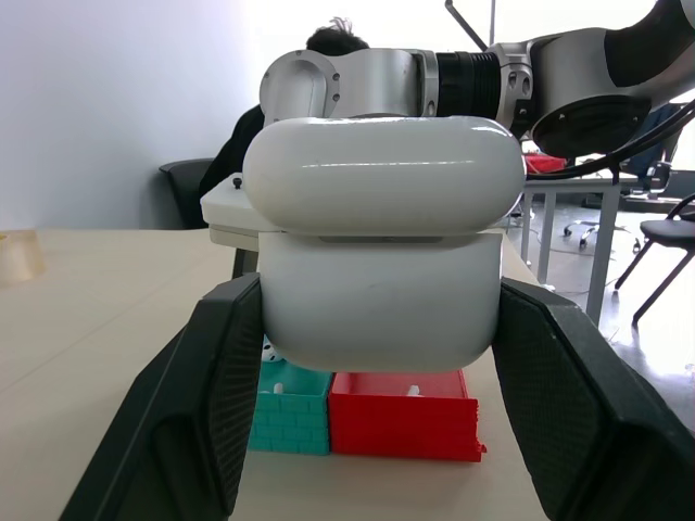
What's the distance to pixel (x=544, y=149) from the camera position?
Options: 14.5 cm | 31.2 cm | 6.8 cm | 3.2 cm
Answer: 31.2 cm
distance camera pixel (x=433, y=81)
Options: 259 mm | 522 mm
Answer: 259 mm
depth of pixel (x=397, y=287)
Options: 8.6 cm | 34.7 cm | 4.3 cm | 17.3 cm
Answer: 8.6 cm
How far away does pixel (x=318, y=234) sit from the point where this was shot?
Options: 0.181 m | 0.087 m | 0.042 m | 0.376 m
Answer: 0.087 m
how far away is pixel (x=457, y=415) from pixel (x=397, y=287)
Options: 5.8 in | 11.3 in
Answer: 5.8 in
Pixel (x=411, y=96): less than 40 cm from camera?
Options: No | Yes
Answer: Yes
